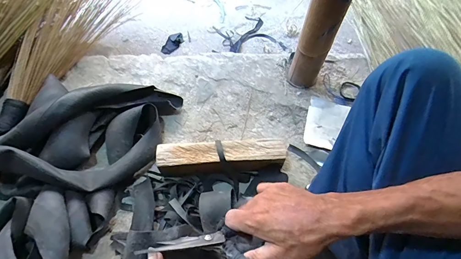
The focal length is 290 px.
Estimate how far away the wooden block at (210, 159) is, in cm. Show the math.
Edge pixels: (155, 161), (286, 153)
True size ~ 32.2 cm
Apparent size = sqrt((286 - 155)**2 + (161 - 153)**2) = 131 px
Distance = focal length * true size / apparent size = 290 * 32.2 / 131 = 71.3 cm
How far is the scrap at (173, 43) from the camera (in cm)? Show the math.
Edge pixels: (181, 32), (163, 53)
True size ~ 12.8 cm
Apparent size = sqrt((181 - 163)**2 + (53 - 32)**2) = 28 px
Distance = focal length * true size / apparent size = 290 * 12.8 / 28 = 132.6 cm
